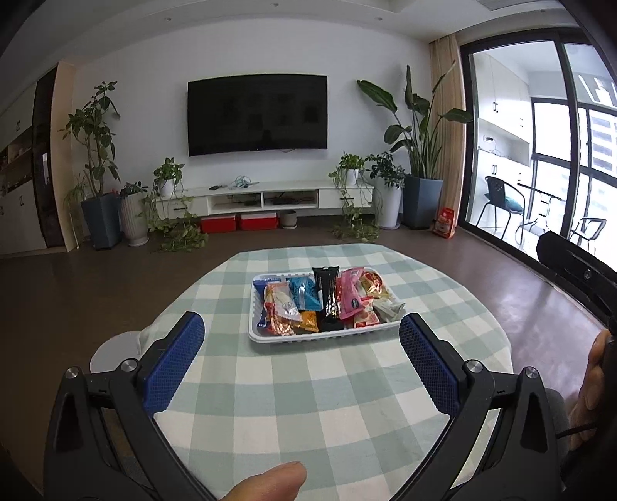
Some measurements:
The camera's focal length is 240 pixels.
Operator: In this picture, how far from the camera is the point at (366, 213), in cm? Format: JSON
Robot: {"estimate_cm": 232.9}
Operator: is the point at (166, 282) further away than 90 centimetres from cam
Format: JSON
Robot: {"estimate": true}
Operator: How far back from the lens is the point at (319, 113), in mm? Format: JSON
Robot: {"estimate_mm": 2043}
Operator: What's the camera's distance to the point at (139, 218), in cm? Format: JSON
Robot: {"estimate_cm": 182.3}
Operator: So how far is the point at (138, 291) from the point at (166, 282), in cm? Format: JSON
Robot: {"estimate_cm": 21.7}
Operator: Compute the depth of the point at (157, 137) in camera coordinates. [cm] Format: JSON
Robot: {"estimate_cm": 185.5}
